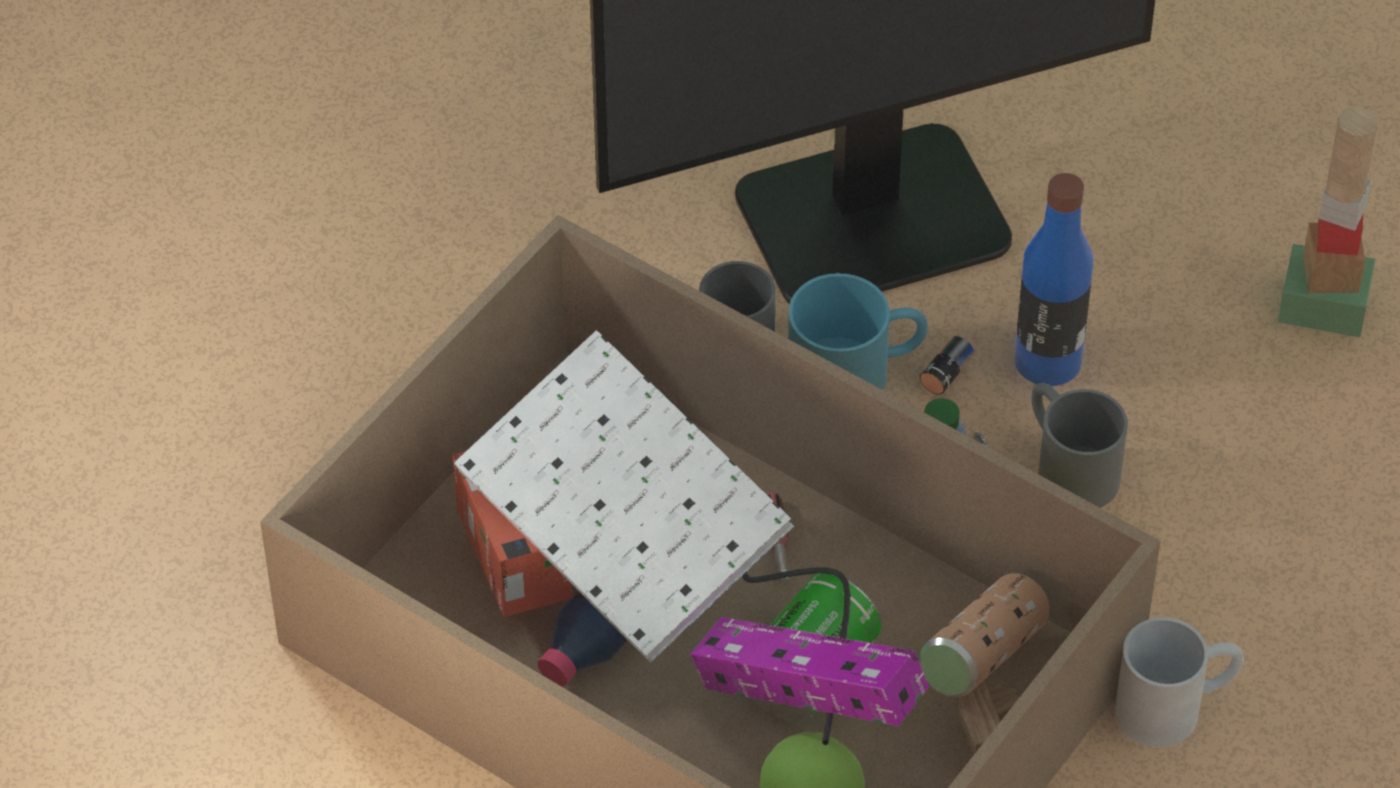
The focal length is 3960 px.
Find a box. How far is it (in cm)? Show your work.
Position in the image: (810, 670)
Edges: (802, 707), (816, 634)
Size in pixels = √((816 - 802)² + (707 - 634)²) = 74 px
Physical size ≈ 5.8 cm
Depth = focal length × physical size / size in pixels = 3960 × 5.8 / 74 = 310.4 cm
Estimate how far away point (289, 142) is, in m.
3.660
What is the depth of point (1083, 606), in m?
3.271
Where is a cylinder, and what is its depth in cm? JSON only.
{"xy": [1351, 154], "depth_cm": 335.3}
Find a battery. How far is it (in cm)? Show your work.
Position in the image: (947, 365)
Edges: (927, 389), (966, 341)
Size in pixels = √((966 - 927)² + (389 - 341)²) = 62 px
Physical size ≈ 5.6 cm
Depth = focal length × physical size / size in pixels = 3960 × 5.6 / 62 = 357.7 cm
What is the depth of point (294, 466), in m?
3.424
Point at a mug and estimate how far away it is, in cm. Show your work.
Position in the image: (1167, 680)
Edges: (1143, 744), (1194, 628)
Size in pixels = √((1194 - 1143)² + (744 - 628)²) = 127 px
Physical size ≈ 10.5 cm
Depth = focal length × physical size / size in pixels = 3960 × 10.5 / 127 = 327.4 cm
